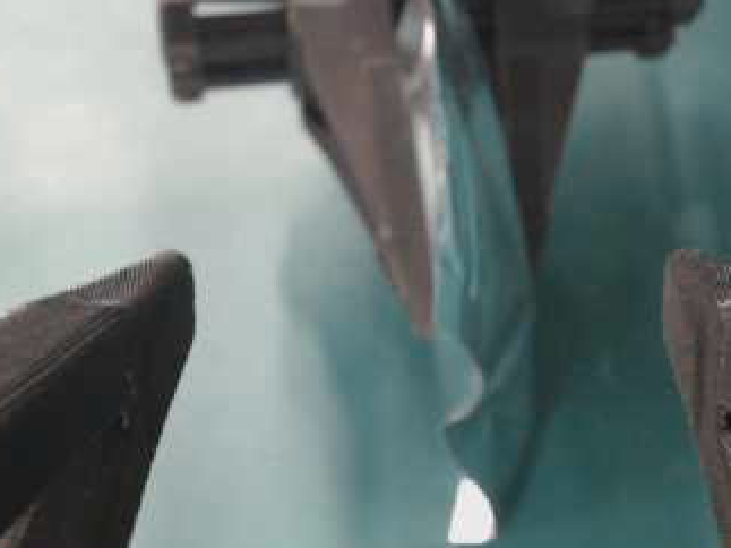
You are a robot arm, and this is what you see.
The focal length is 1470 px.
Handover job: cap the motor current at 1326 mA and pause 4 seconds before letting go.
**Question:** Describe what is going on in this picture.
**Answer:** Two dark, tapered jaws come down from the top and hold a thin, shiny piece of crinkled plastic that hangs between them. Two more dark fingers stick in from the left and right edges, with a plain blue-green background behind everything.

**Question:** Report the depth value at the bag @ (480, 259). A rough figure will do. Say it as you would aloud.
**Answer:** Twenty-seven centimetres

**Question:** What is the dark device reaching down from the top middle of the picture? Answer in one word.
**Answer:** Gripper

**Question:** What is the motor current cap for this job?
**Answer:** 1326 mA

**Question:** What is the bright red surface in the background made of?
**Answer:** The background surface isn't red; it is a pale to deep teal.

